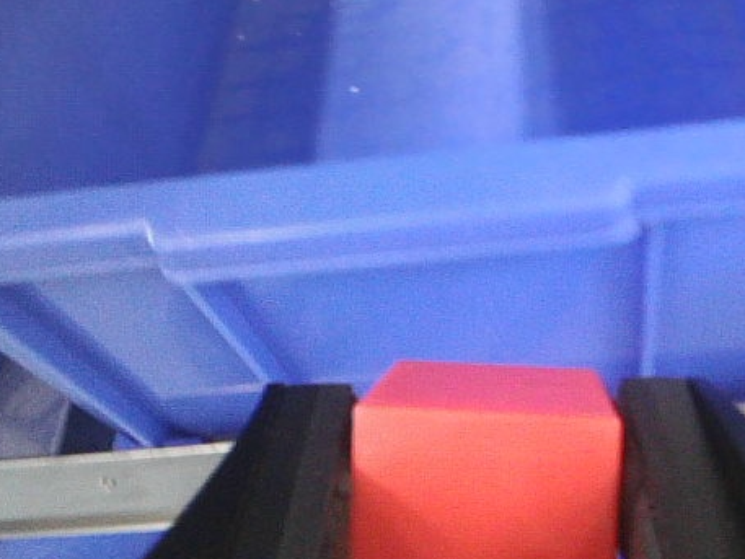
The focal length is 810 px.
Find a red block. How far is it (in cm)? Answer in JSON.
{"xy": [489, 465], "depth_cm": 9.4}
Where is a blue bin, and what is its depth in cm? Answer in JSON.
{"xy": [318, 118], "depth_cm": 46.6}
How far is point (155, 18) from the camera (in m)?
0.423
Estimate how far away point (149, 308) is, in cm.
26.1
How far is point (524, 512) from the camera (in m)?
0.094
